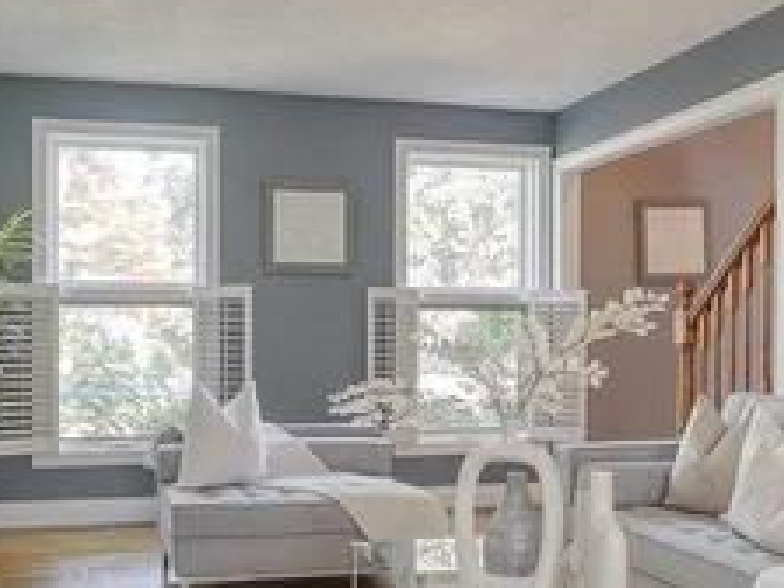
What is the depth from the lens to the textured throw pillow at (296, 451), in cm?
497.3
